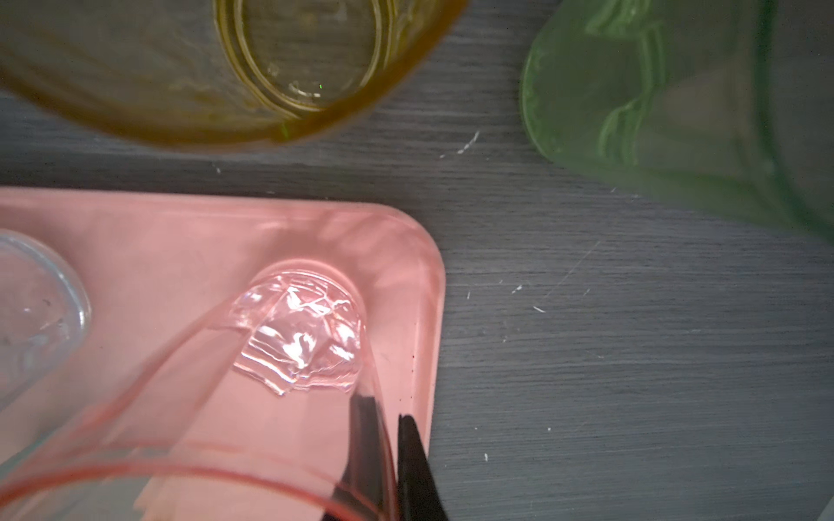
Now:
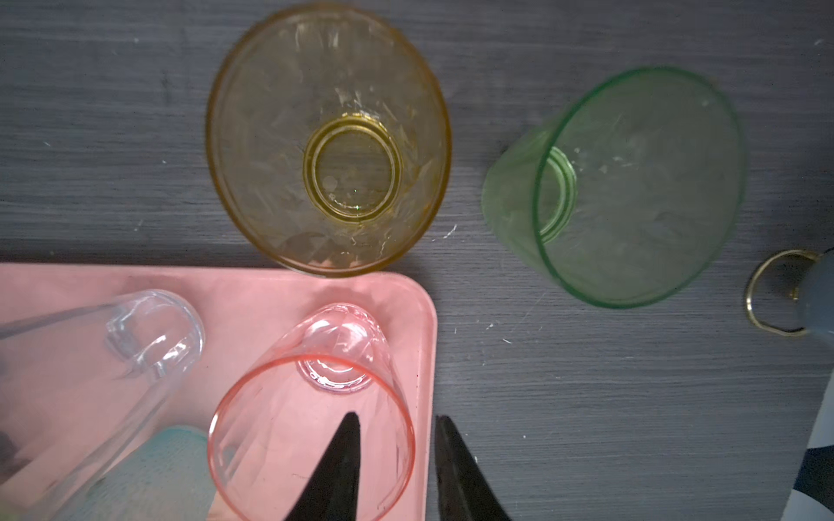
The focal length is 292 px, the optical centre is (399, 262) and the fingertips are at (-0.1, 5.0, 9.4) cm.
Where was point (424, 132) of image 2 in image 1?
out of view
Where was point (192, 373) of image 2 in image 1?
[78, 357]
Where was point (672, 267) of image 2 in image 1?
out of view
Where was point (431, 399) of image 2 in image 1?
[432, 386]
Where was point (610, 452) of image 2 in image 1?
[651, 444]
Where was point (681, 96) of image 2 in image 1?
out of view
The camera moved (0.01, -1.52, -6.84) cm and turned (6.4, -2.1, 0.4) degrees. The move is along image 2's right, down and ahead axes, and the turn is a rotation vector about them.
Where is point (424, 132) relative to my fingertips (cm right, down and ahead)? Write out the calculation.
In image 1: out of view, so can't triangulate
Estimated depth ≈ 10.9 cm
Right of the camera ≈ 0.9 cm
Down from the camera ≈ -4.6 cm
Offset = (right, down, depth) - fingertips = (0.9, -4.6, 10.9) - (-0.1, 5.0, 9.4) = (1.0, -9.6, 1.5) cm
Is that point where the fingertips would close? no
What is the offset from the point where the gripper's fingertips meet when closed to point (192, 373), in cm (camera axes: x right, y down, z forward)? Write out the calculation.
In image 1: (78, 357)
Lens distortion: small
Without the rotation = (78, 357) rotated by (-6.4, 2.1, -0.4) degrees = (88, 392)
Disparity in x = 88 - 192 = -104 px
Pixels from centre = 88 - 399 = -311 px
Depth = (focal length * move right - pixels from centre * move ahead) / disparity = (292 * 0.01 - (-311) * (-6.84)) / (-104) = (2.92 - 2127.24) / (-104) = -2124.32 / (-104) = 20.4 cm
Right of the camera ≈ -14.4 cm
Down from the camera ≈ 7.3 cm
Offset = (right, down, depth) - fingertips = (-14.4, 7.3, 20.4) - (-0.1, 5.0, 9.4) = (-14.3, 2.3, 11.0) cm
Is that point where the fingertips would close? no
